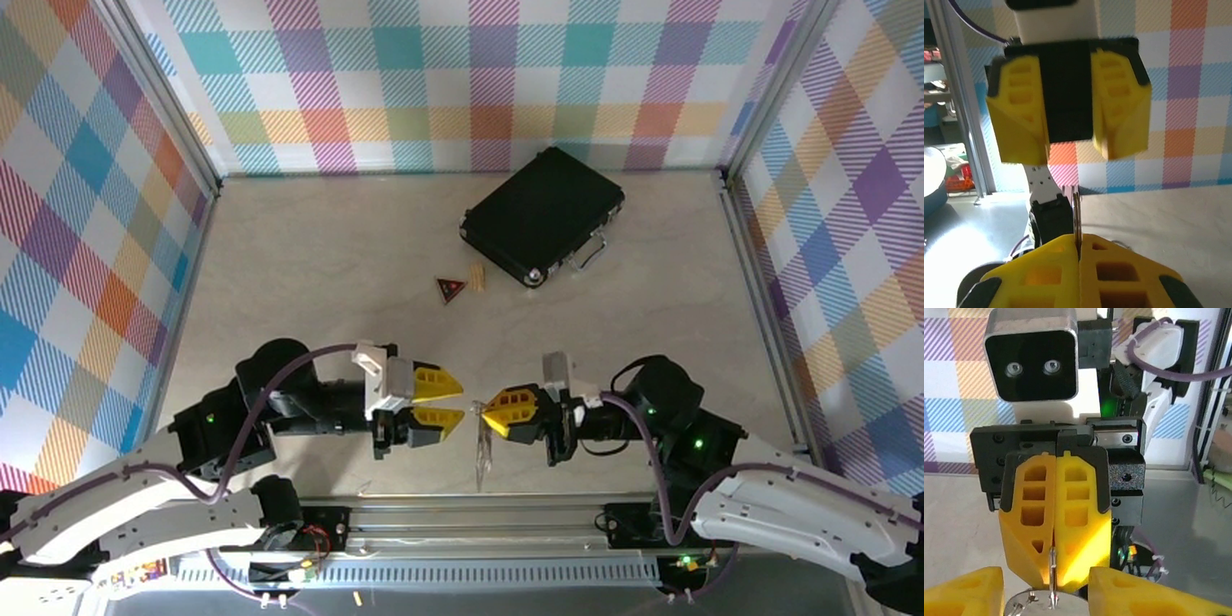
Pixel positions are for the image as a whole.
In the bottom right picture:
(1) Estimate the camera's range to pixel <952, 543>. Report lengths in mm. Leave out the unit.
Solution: 563
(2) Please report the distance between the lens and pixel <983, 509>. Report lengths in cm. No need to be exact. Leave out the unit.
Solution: 65
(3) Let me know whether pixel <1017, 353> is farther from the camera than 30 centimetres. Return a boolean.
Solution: false
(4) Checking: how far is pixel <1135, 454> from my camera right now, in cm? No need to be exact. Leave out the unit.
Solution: 20
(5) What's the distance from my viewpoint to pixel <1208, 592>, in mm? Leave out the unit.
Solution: 518
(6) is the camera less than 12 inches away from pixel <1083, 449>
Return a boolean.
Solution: true
